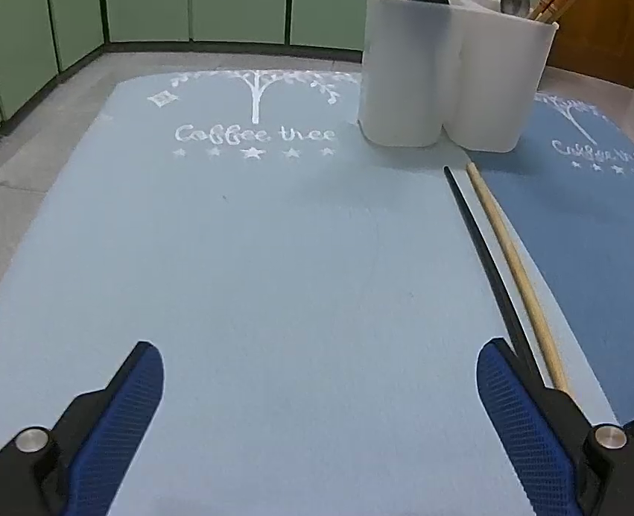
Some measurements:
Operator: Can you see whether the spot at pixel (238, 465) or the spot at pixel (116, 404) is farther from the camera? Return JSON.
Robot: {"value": "spot at pixel (238, 465)"}
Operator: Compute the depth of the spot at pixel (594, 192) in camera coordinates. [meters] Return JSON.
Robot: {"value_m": 0.334}
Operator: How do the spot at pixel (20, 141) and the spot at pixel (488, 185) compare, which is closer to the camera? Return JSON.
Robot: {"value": "spot at pixel (488, 185)"}
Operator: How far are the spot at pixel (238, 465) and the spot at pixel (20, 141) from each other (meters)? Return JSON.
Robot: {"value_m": 1.576}
